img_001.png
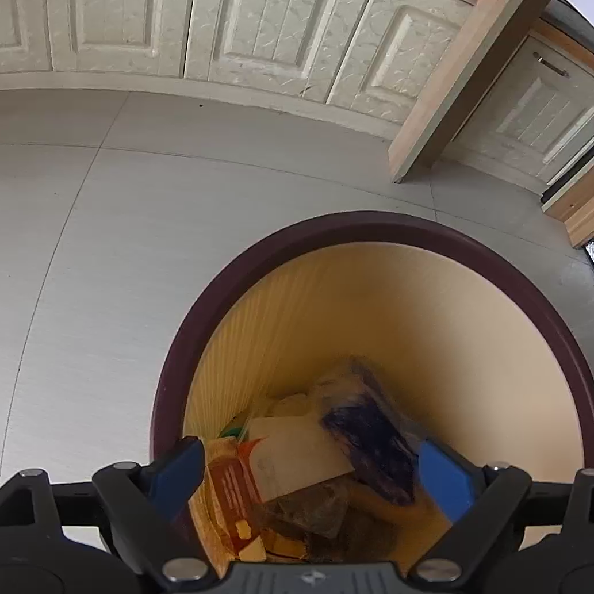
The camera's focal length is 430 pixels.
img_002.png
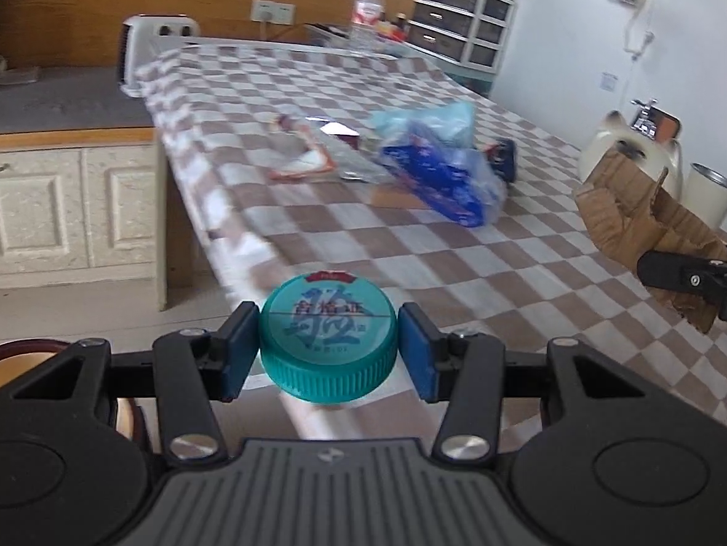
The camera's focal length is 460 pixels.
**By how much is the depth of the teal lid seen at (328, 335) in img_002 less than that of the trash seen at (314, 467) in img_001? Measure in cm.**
22.2

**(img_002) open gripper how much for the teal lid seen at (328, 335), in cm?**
4.1

